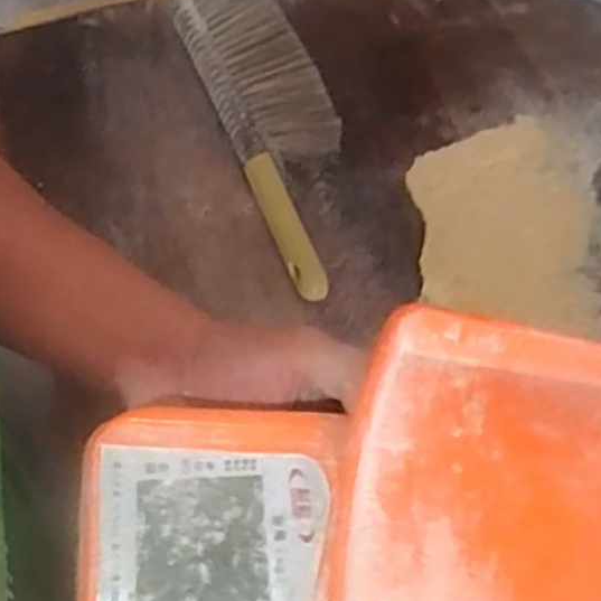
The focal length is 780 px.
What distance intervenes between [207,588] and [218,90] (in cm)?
42.6

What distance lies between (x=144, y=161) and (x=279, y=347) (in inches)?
12.83

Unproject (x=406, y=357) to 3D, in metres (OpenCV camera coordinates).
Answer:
(0.040, 0.022, 0.326)

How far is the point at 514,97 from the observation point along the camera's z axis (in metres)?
0.685

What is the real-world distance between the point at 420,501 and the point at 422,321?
6.9 centimetres

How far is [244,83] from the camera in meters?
0.628

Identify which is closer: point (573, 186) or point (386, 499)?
point (386, 499)

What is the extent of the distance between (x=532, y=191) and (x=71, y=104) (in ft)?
1.245

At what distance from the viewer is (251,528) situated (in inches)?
12.32

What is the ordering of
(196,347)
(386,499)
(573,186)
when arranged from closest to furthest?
(386,499), (196,347), (573,186)

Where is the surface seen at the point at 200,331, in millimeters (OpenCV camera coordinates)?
(-47, 14, 355)

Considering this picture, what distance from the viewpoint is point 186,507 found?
0.315m

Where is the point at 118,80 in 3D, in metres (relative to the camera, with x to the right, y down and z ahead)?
(-0.157, -0.189, 0.646)

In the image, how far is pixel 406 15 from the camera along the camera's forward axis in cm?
72.0

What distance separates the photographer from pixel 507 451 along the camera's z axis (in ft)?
1.110

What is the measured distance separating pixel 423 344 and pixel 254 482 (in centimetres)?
8.8

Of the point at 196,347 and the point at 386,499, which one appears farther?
the point at 196,347

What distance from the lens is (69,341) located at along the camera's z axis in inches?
14.28

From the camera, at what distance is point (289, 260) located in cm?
57.3

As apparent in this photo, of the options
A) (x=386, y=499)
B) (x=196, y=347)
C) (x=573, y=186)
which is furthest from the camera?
(x=573, y=186)

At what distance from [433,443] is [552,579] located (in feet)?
0.220

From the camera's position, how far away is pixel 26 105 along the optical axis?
63.1 centimetres
